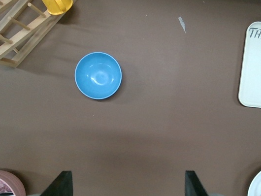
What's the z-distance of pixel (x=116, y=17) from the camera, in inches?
23.4 in.
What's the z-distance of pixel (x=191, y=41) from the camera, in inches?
23.0 in.
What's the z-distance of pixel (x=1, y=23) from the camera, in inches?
23.4 in.
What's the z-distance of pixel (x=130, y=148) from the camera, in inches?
23.8 in.
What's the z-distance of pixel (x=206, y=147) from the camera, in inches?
23.3 in.
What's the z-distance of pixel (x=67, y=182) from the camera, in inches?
5.6 in.
